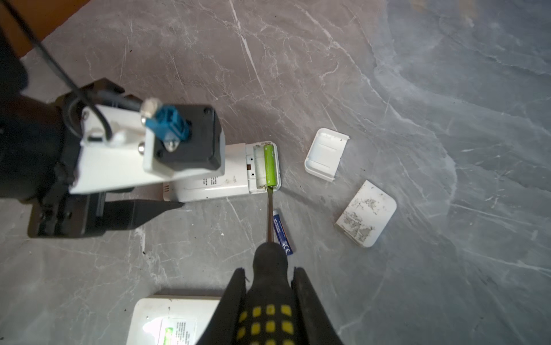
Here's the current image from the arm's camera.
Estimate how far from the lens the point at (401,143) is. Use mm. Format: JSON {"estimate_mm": 222}
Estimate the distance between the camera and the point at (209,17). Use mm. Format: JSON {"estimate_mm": 361}
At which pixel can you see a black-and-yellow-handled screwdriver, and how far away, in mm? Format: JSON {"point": [270, 298], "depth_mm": 67}
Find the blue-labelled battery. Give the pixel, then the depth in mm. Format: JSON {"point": [281, 231], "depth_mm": 191}
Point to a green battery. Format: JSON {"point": [270, 164]}
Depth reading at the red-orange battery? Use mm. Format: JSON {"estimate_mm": null}
